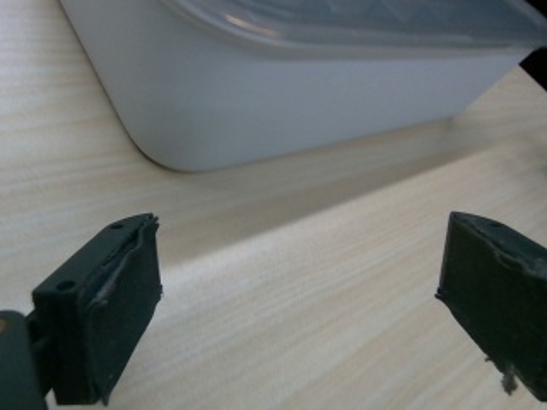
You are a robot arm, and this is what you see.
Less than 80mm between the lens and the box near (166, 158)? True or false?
False.

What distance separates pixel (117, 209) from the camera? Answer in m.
Approx. 0.148m.

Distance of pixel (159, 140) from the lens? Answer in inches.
Approx. 6.0in.

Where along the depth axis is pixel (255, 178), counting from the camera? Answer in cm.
Approx. 19.3cm.

